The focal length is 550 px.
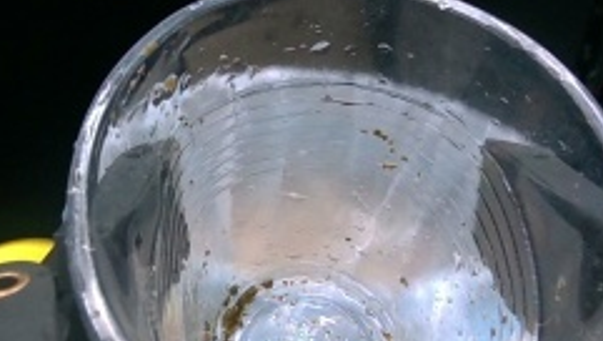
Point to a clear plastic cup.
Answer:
(359, 216)

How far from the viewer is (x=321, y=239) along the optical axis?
0.166 metres

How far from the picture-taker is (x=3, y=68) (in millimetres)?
940

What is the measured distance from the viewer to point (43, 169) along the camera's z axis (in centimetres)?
107.1

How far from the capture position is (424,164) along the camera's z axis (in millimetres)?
139

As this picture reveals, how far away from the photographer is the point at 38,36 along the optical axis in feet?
3.129

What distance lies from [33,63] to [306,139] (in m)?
0.979

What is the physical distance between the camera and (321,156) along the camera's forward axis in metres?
0.151

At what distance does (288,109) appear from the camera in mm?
137

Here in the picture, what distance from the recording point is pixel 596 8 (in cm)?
193.3

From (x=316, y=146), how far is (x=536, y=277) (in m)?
0.067

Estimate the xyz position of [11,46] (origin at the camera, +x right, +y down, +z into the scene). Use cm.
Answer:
(-51.5, -21.9, 93.2)

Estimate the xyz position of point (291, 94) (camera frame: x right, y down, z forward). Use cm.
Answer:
(-0.3, -1.9, 13.5)
